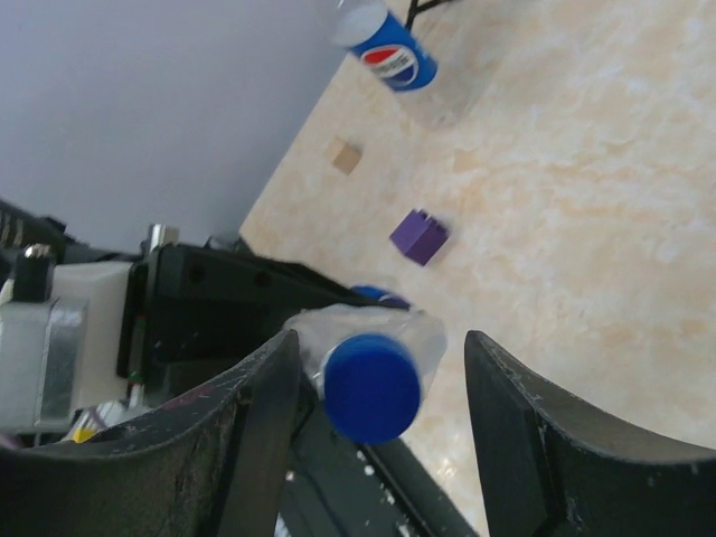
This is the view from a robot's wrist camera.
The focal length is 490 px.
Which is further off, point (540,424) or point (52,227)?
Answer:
point (52,227)
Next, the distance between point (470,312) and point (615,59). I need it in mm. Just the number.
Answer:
252
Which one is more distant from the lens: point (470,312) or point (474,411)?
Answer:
point (470,312)
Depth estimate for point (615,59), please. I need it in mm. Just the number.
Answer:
399
